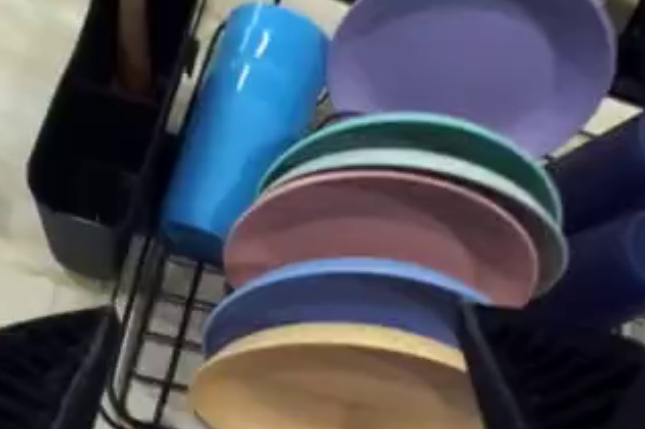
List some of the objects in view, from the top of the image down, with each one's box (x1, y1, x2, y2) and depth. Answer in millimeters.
- light blue cup: [161, 2, 327, 264]; 445 mm
- green plate: [259, 112, 561, 225]; 371 mm
- green plate: [265, 147, 567, 294]; 388 mm
- pink plate: [225, 170, 539, 306]; 411 mm
- blue plate: [202, 257, 490, 355]; 379 mm

